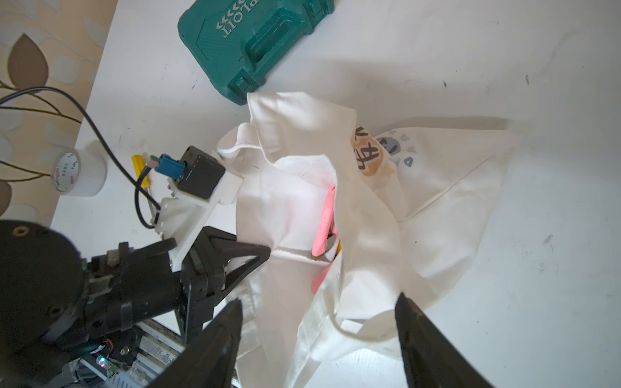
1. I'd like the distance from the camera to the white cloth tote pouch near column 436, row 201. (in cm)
~25.3 centimetres
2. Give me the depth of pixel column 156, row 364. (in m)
~0.404 metres
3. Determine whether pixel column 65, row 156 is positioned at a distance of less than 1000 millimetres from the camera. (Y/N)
Y
